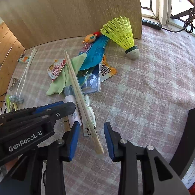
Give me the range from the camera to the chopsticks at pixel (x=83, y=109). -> Approximately 5.3 inches.
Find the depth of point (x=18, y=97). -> Approximately 8.2 inches.
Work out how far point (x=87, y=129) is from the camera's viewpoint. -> Approximately 5.4 inches.
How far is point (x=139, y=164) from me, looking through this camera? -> Approximately 4.3 inches.
